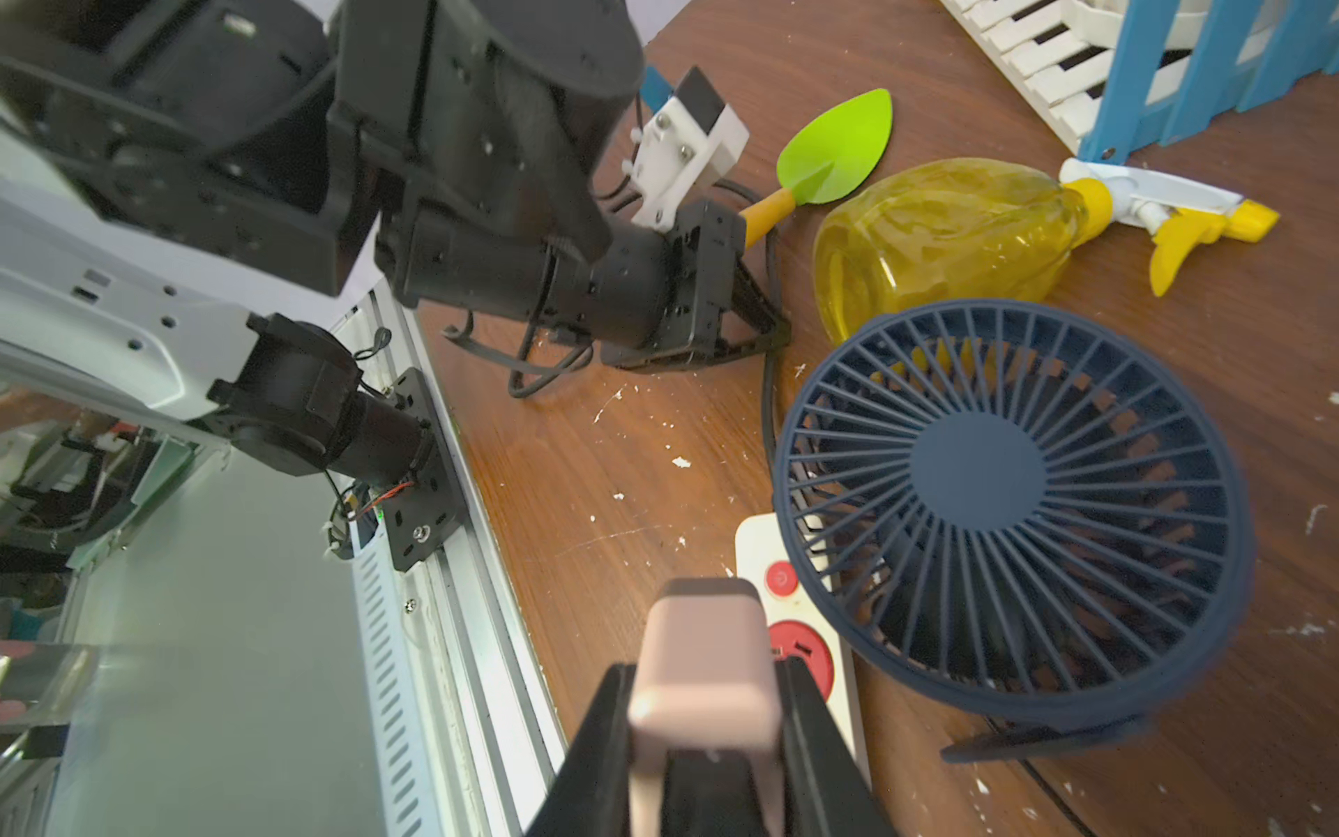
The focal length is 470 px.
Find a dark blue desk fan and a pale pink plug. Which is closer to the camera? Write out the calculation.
Dark blue desk fan: at (1015, 508), depth: about 13.6 cm
Pale pink plug: at (699, 637), depth: about 8.4 cm
Depths: 8.4 < 13.6
Closer to the camera: pale pink plug
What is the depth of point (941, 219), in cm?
20.1
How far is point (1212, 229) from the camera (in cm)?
21.3
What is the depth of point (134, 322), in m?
0.249
